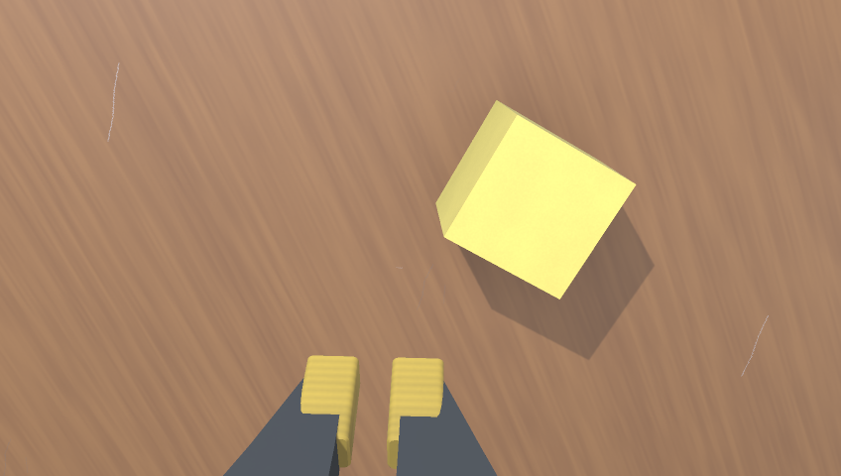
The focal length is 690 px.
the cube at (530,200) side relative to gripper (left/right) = Right
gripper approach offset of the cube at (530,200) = 10.0 centimetres
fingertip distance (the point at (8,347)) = 23.1 centimetres
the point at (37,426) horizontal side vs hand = Left
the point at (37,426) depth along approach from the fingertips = 9.6 centimetres
